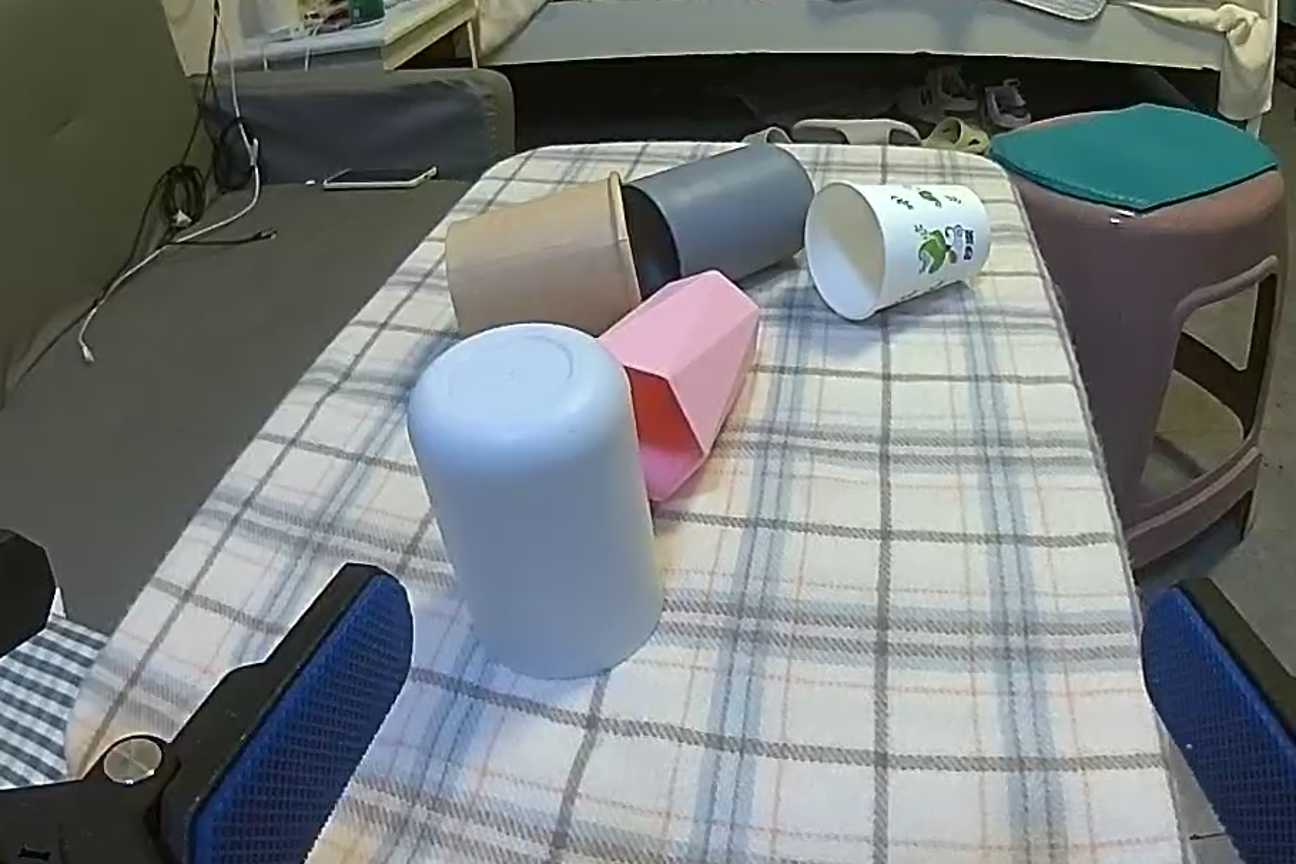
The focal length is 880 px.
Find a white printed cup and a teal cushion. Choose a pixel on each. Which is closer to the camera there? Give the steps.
White printed cup: at (906, 244), depth ≈ 42.7 cm
Teal cushion: at (1138, 158), depth ≈ 76.1 cm
Depths: 42.7 < 76.1
Closer: white printed cup
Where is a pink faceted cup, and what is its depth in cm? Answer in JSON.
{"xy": [687, 371], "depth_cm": 33.1}
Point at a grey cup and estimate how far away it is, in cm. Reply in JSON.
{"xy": [727, 204], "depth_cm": 45.7}
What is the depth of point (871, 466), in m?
0.362
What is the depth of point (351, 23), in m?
1.371
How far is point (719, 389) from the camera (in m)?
0.348
